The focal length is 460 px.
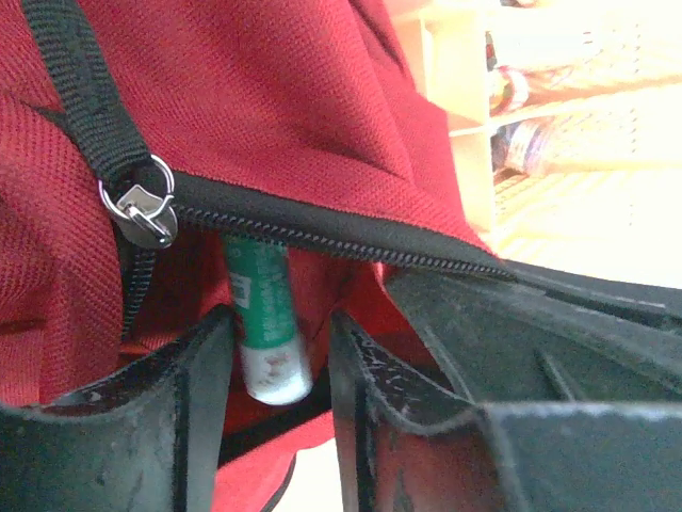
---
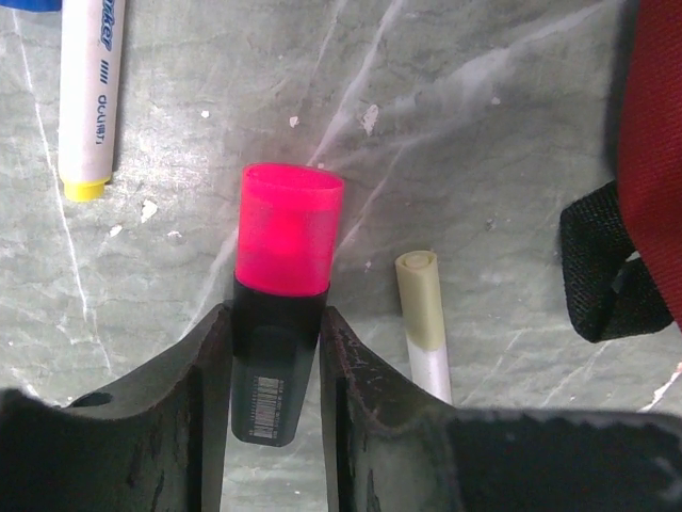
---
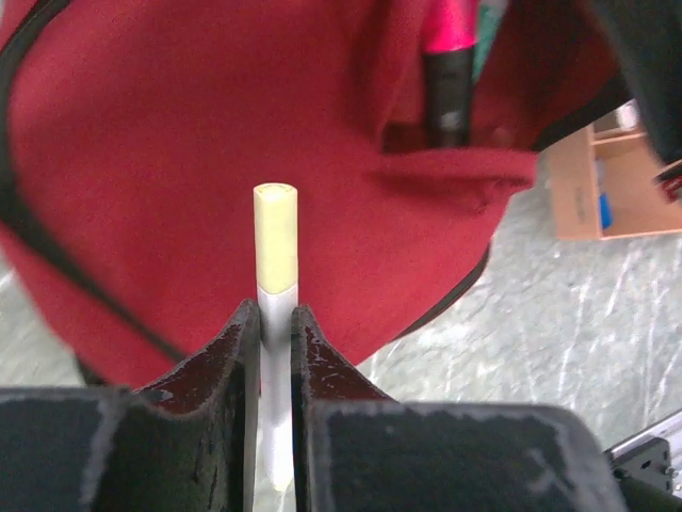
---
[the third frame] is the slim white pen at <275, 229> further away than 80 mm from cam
Yes
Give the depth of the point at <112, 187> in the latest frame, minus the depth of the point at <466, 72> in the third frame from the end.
-140 mm
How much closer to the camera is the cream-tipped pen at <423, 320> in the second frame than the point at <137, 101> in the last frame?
36 mm
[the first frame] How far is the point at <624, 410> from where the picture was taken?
Around 36 mm
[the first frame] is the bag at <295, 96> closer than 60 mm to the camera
No
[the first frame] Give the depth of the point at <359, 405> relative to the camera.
Around 79 mm
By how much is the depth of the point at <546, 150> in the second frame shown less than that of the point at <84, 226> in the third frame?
61 mm
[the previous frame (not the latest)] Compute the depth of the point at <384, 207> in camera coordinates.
Around 135 mm
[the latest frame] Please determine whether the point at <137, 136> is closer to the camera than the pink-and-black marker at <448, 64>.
Yes
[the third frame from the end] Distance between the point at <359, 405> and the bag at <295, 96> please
Around 60 mm
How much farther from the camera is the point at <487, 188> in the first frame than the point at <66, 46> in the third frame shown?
196 mm
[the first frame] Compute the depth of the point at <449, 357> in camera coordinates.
Around 109 mm
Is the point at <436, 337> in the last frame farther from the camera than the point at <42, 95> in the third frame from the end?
Yes
